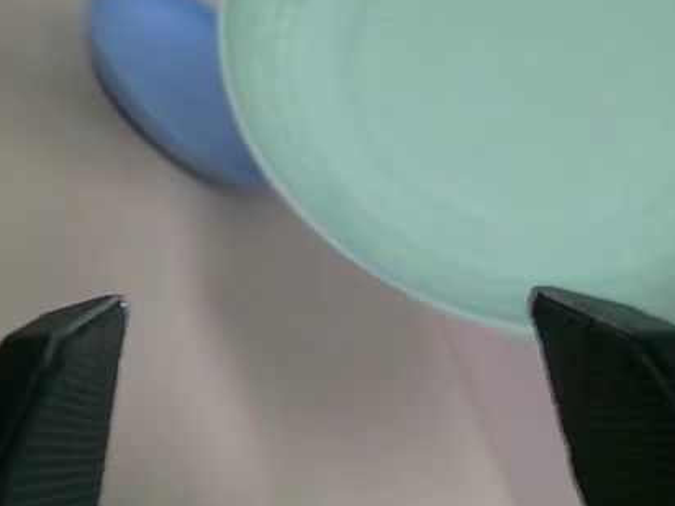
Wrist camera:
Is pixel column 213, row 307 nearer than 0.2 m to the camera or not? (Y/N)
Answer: N
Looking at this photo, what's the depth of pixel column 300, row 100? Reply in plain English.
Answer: Somewhere near 0.21 m.
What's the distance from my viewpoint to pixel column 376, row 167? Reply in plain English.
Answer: I'd say 0.20 m.
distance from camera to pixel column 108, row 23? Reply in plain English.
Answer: It's roughly 0.43 m from the lens.
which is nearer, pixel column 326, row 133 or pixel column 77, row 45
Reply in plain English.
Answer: Pixel column 326, row 133 sits closer.
